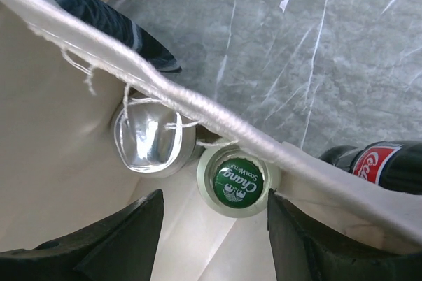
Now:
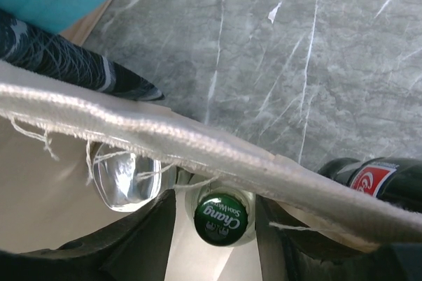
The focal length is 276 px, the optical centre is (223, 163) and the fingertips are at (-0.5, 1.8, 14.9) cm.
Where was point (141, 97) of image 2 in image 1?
[160, 67]
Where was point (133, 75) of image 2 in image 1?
[156, 43]
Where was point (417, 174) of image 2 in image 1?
[420, 151]
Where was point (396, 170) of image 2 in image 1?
[400, 148]
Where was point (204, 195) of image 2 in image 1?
[224, 160]
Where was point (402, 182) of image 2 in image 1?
[405, 159]
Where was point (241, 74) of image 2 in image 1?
[250, 60]
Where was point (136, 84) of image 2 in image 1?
[158, 53]
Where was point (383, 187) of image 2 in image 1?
[388, 164]
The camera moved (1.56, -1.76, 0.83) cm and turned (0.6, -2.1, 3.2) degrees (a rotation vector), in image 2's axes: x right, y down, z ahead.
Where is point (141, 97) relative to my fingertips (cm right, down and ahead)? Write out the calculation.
Same point in image 1: (160, 67)
Lens distortion: small
With the camera's turn undone = (160, 67) rotated by (-0.6, 2.1, -3.2) degrees = (166, 74)
Parallax in x = 166 - 141 = 25 px
Pixels from centre = 166 - 223 = -57 px
Depth = (focal length * move right - pixels from centre * move ahead) / parallax = (276 * 1.56 - (-57) * 0.83) / 25 = (430.56 - (-47.31)) / 25 = 477.87 / 25 = 19.1 cm
Right of the camera = (x - centre x) * depth / focal length = (141 - 223) * 19.1 / 276 = -5.7 cm
Down from the camera = (y - centre y) * depth / focal length = (97 - 163) * 19.1 / 276 = -4.6 cm
Offset = (right, down, depth) - fingertips = (-5.7, -4.6, 19.1) - (-0.5, 1.8, 14.9) = (-5.2, -6.4, 4.2) cm
Would the fingertips close on that exact spot? no
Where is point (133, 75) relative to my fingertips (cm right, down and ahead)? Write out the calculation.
Same point in image 1: (156, 43)
Lens distortion: small
With the camera's turn undone = (156, 43) rotated by (-0.6, 2.1, -3.2) degrees = (160, 51)
Parallax in x = 160 - 133 = 27 px
Pixels from centre = 160 - 223 = -63 px
Depth = (focal length * move right - pixels from centre * move ahead) / parallax = (276 * 1.56 - (-63) * 0.83) / 27 = (430.56 - (-52.29)) / 27 = 482.85 / 27 = 17.9 cm
Right of the camera = (x - centre x) * depth / focal length = (133 - 223) * 17.9 / 276 = -5.8 cm
Down from the camera = (y - centre y) * depth / focal length = (75 - 163) * 17.9 / 276 = -5.7 cm
Offset = (right, down, depth) - fingertips = (-5.8, -5.7, 17.9) - (-0.5, 1.8, 14.9) = (-5.3, -7.5, 3.0) cm
Would the fingertips close on that exact spot? no
